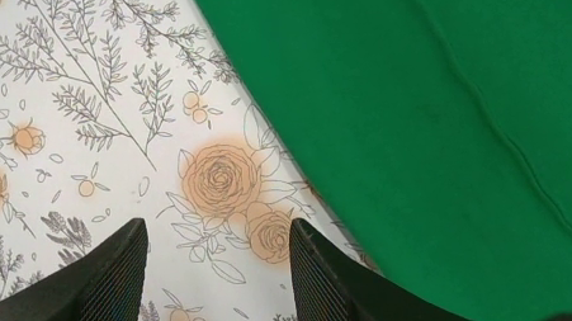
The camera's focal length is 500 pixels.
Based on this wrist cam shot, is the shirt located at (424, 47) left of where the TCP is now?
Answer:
no
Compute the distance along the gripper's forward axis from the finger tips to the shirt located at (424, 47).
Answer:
0.132 m
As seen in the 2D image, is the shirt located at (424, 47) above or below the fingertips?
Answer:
above
